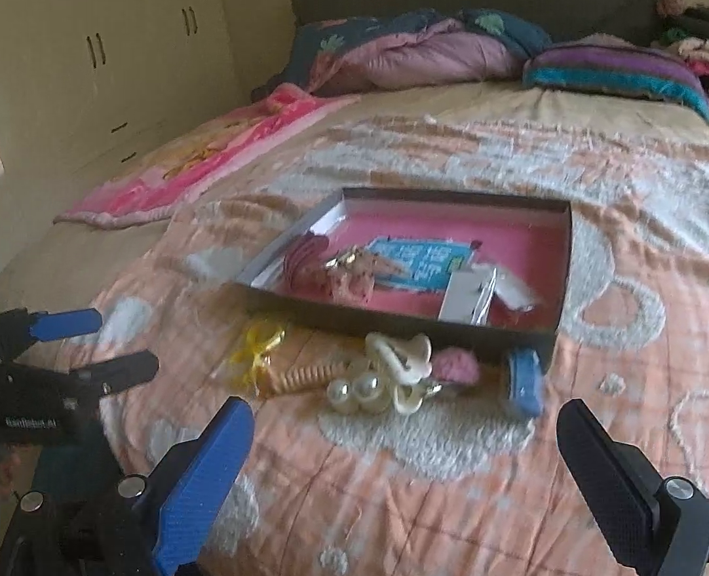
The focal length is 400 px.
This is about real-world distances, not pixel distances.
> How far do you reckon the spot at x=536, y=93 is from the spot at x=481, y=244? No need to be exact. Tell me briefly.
About 92 centimetres, straight-line.
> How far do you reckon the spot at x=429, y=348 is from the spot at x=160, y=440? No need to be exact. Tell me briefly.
About 26 centimetres, straight-line.
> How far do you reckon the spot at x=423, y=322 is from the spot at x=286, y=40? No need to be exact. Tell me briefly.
About 281 centimetres, straight-line.
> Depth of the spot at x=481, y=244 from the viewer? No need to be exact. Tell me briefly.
42 centimetres, roughly.
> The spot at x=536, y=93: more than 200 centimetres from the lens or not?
no
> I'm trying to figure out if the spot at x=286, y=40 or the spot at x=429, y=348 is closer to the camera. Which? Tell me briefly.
It's the spot at x=429, y=348.
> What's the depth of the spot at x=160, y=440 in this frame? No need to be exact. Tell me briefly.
Depth: 32 centimetres.
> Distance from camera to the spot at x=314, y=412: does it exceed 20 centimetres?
yes
